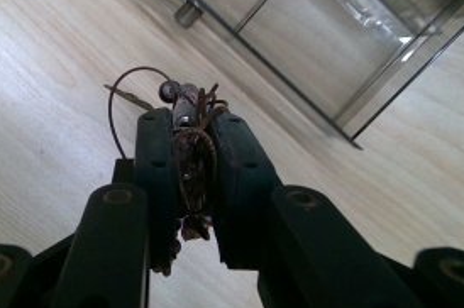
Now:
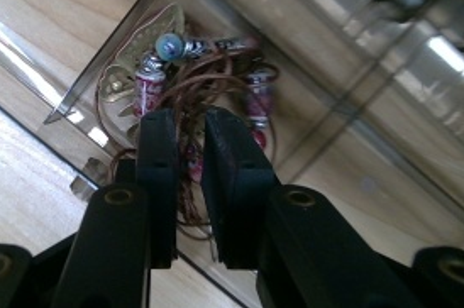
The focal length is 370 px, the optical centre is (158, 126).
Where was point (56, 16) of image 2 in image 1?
out of view
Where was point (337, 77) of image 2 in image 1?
out of view
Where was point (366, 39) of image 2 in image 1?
out of view
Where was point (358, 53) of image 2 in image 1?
out of view
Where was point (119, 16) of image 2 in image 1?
out of view
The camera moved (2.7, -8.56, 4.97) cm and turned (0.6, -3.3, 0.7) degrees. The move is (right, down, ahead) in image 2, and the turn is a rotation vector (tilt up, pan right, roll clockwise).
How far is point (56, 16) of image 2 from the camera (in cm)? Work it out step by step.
In image 1: out of view, so can't triangulate
Depth ≈ 13.1 cm
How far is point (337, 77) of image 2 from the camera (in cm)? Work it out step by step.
In image 1: out of view, so can't triangulate
Depth ≈ 12.7 cm
